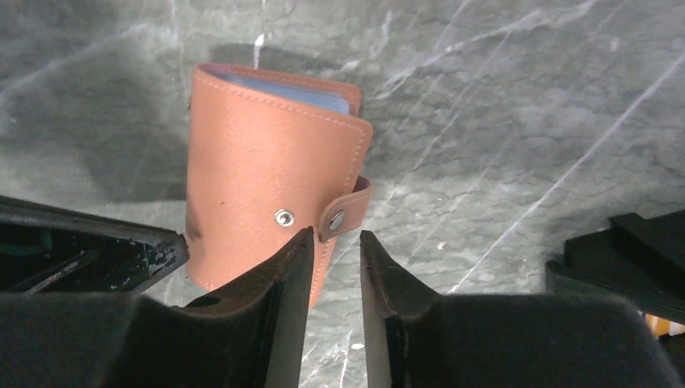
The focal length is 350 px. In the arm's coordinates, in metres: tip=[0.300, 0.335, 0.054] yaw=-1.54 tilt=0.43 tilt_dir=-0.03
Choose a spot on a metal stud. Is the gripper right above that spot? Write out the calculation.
Metal stud: pixel (283, 216)
Where the gripper would land: (335, 230)
Error right in the picture ≈ -0.023 m
Error up in the picture ≈ 0.005 m
Picture right, in the arm's axes = (cos(yaw), sin(yaw)) = (cos(-1.54), sin(-1.54)) = (0.031, -1.000)
Picture up, in the arm's axes = (-sin(yaw), cos(yaw)) = (1.000, 0.031)
Move = error right × picture right + error up × picture up = -0.023 × (0.031, -1.000) + 0.005 × (1.000, 0.031) = (0.004, 0.023) m
Goal = tip + move = (0.300, 0.335) + (0.004, 0.023) = (0.304, 0.358) m
Length of the move = √(0.004² + 0.023²) = 0.023 m
Lined up (within 0.02 m)? 0.023 ≥ 0.02, so no
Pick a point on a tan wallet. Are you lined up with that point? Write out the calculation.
Tan wallet: pixel (279, 141)
Where the gripper would land: (335, 230)
Error right in the picture ≈ -0.022 m
Error up in the picture ≈ 0.040 m
Picture right, in the arm's axes = (cos(yaw), sin(yaw)) = (cos(-1.54), sin(-1.54)) = (0.031, -1.000)
Picture up, in the arm's axes = (-sin(yaw), cos(yaw)) = (1.000, 0.031)
Move = error right × picture right + error up × picture up = -0.022 × (0.031, -1.000) + 0.040 × (1.000, 0.031) = (0.039, 0.023) m
Goal = tip + move = (0.300, 0.335) + (0.039, 0.023) = (0.339, 0.358) m
Length of the move = √(0.039² + 0.023²) = 0.045 m
Lined up (within 0.02 m)? 0.045 ≥ 0.02, so no
